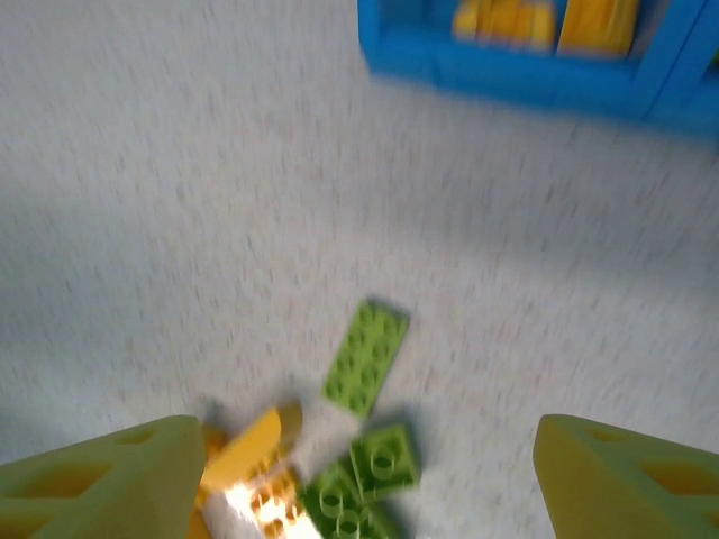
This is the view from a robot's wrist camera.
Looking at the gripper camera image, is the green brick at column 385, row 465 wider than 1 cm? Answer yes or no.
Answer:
yes
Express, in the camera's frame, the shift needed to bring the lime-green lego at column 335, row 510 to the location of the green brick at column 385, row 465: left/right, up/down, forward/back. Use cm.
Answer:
right by 2.7 cm; up by 2.4 cm; forward by 0.2 cm
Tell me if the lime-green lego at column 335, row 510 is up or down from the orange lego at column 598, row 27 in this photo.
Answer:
down
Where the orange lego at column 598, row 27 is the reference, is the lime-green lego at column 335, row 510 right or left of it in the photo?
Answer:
left
